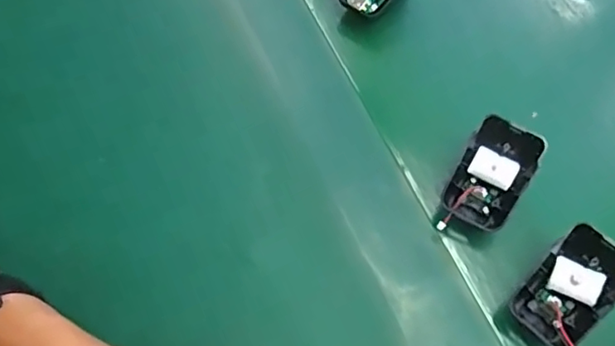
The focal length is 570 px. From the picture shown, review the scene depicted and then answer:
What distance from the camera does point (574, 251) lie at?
0.334 metres

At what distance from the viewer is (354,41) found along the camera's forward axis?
0.472 m

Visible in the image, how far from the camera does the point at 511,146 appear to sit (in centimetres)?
36.5

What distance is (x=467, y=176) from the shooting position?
1.226ft

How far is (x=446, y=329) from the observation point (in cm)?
33.4

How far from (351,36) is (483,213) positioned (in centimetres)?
19.0

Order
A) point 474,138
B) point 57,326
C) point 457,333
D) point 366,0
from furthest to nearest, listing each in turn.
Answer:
point 366,0 → point 474,138 → point 457,333 → point 57,326

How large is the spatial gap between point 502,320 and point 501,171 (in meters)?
0.095

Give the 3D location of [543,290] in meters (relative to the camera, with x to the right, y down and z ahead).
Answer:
(0.141, 0.070, 0.340)

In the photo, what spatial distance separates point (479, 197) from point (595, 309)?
93 millimetres

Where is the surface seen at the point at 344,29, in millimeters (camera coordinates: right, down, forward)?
(30, -117, 464)

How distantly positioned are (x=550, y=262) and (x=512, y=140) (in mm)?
81

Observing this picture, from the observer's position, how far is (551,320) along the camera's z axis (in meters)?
0.338

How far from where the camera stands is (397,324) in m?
0.334

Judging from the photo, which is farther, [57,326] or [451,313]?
[451,313]

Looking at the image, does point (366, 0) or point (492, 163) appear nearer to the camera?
point (492, 163)

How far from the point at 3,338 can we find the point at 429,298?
0.748 ft

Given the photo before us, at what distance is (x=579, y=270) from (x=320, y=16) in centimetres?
27.1

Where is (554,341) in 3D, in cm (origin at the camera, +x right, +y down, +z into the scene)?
(14.2, 9.7, 32.8)

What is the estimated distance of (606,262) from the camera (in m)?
0.330

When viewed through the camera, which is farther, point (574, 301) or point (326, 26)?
point (326, 26)

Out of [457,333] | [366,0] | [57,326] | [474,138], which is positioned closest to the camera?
[57,326]

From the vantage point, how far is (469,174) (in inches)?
14.66
